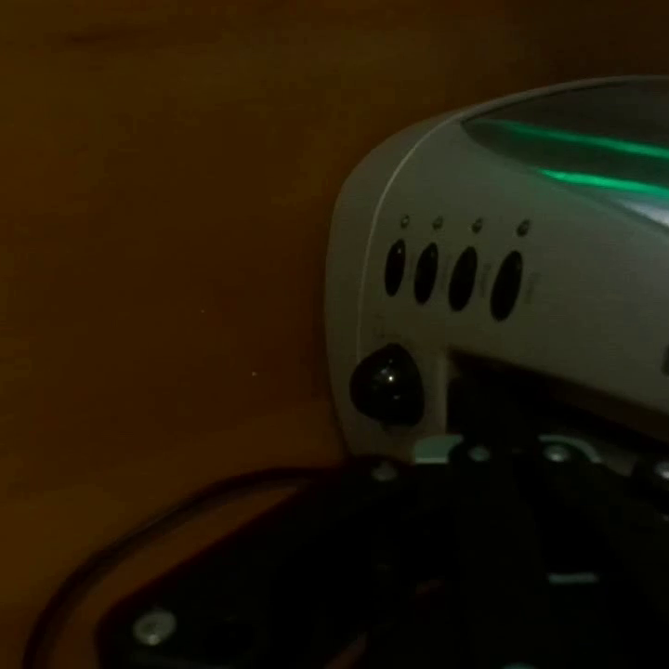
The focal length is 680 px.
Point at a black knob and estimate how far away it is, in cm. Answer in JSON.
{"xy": [389, 386], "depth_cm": 20.2}
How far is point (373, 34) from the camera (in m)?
0.250
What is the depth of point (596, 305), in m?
0.152
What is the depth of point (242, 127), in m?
0.234
